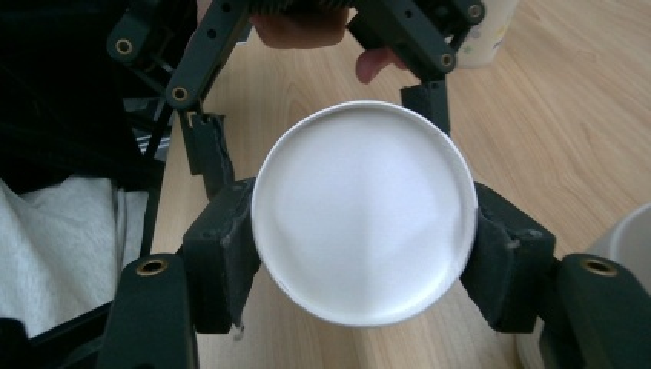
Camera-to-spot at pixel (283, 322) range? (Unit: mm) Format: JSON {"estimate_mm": 206}
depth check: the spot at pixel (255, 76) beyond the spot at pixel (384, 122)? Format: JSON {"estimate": true}
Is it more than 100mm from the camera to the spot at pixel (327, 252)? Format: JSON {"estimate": false}
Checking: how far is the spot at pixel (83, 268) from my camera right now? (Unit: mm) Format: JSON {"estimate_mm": 224}
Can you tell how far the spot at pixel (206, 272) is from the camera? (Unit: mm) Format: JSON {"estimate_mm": 68}
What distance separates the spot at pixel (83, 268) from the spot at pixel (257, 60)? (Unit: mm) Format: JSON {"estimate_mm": 269}
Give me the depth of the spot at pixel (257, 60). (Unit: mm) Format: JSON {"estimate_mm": 383}
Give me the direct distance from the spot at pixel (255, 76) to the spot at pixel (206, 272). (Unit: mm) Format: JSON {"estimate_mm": 332}
